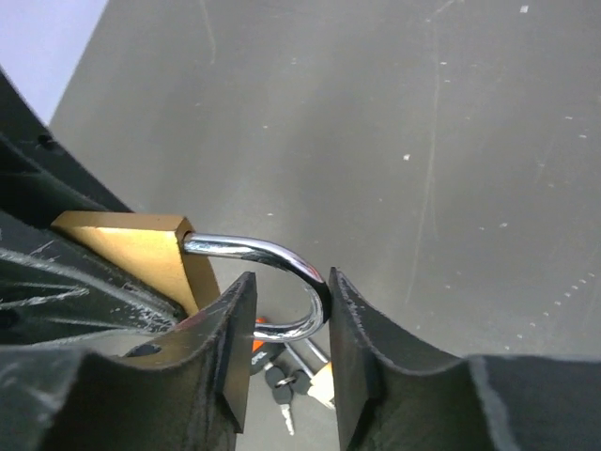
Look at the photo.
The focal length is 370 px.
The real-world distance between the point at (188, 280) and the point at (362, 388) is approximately 0.082 metres.
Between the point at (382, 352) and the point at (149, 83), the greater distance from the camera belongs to the point at (149, 83).
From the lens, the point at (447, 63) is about 0.384 metres away.
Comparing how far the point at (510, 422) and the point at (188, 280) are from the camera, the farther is the point at (188, 280).
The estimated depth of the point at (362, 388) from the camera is 0.070 metres.
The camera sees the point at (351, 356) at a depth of 0.083 metres.
